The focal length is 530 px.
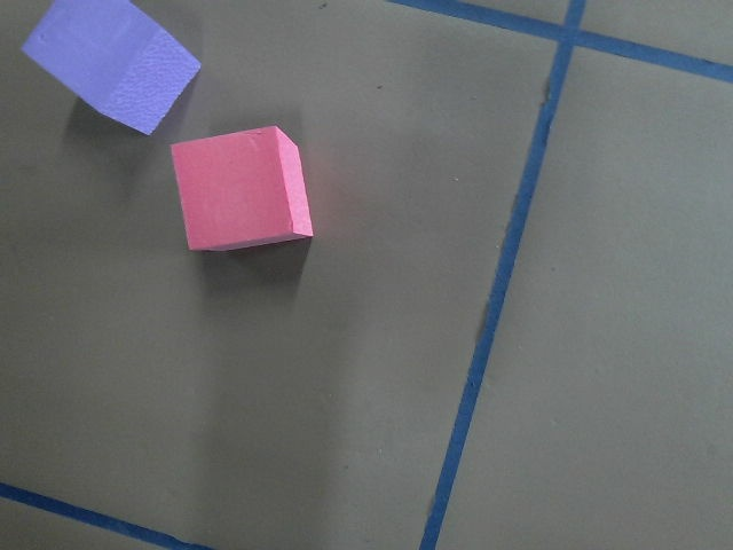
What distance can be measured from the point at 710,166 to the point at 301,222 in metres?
0.26

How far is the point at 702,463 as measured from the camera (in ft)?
1.12

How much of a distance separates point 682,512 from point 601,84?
282mm

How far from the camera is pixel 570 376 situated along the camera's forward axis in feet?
1.13

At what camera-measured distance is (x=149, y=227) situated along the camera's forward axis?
1.185 feet

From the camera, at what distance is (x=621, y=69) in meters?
0.34

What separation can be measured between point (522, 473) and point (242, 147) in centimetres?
27.1

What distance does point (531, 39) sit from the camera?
338mm

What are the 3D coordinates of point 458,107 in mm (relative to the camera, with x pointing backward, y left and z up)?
(-343, -59, 108)

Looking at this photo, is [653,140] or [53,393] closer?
[653,140]

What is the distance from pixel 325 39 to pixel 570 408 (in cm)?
29.0

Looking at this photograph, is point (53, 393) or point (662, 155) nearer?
point (662, 155)

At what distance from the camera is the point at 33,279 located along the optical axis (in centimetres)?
36.8

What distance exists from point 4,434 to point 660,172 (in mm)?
480

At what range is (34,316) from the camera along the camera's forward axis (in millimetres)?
369

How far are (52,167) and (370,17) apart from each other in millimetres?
240

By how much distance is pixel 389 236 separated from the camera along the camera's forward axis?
0.35m

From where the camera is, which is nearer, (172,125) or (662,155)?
(662,155)

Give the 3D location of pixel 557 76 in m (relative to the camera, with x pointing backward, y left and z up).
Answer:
(-0.338, -0.121, 0.126)

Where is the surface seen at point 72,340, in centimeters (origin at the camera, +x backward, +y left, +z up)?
(-36.8, 20.5, -4.7)

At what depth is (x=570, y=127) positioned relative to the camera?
13.34 inches
